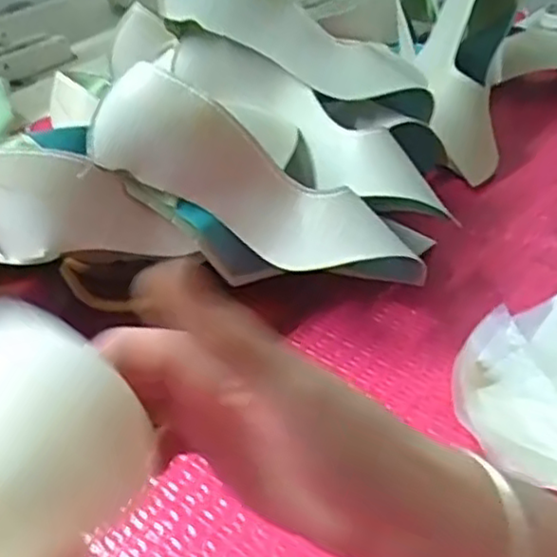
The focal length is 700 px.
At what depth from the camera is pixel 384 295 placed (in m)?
0.596

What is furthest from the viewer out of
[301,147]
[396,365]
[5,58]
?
[5,58]

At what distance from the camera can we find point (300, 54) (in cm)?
63.5

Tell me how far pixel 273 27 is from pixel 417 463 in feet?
1.645

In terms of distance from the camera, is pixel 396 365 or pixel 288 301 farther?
pixel 288 301

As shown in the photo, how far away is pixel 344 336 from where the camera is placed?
1.864ft

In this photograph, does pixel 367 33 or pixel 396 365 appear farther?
pixel 367 33

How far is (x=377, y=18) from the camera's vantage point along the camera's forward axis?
3.191ft

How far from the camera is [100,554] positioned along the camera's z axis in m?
0.416

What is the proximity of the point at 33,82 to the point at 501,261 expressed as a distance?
0.691 meters

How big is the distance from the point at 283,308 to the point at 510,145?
14.37 inches

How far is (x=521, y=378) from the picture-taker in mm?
526

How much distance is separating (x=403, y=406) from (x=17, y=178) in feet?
1.037

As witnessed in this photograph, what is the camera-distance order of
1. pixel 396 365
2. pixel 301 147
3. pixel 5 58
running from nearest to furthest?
1. pixel 396 365
2. pixel 301 147
3. pixel 5 58

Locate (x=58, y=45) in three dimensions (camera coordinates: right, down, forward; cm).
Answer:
(-31.7, -33.6, 99.3)

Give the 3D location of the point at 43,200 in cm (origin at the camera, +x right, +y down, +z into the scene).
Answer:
(-16.3, -5.4, 47.7)

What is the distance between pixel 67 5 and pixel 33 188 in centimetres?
88.6

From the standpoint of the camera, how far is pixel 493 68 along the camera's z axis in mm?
911

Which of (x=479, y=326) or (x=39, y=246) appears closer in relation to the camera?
(x=39, y=246)

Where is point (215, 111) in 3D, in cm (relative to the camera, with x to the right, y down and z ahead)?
(-4.4, -11.7, 48.7)

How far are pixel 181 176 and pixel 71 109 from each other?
0.297 metres

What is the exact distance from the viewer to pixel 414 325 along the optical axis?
1.900 ft

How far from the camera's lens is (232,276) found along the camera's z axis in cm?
54.5
